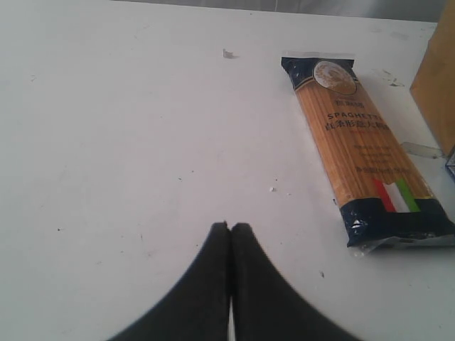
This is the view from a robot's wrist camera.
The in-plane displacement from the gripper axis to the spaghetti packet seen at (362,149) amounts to 138 mm to the right and 49 mm down.
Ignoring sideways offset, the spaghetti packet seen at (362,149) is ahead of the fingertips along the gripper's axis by 237 mm.
